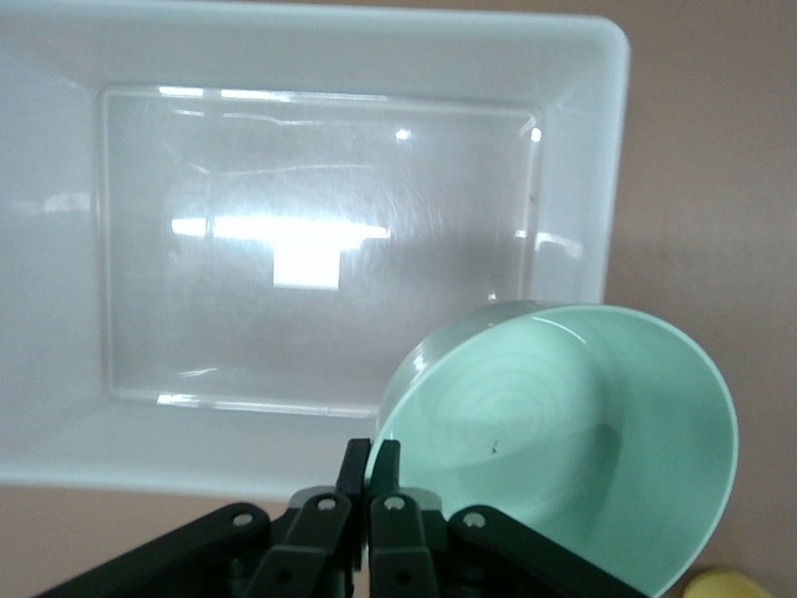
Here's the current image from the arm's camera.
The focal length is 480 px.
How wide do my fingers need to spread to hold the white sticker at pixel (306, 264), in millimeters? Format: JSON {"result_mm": 28}
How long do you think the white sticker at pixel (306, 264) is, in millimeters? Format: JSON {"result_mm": 45}
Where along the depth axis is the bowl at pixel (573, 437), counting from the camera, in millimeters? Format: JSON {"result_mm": 198}
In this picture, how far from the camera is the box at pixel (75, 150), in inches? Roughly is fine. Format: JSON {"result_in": 12}
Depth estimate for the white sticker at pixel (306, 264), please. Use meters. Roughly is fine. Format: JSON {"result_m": 0.33}
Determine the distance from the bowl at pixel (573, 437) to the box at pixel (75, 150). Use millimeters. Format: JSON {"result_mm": 334}
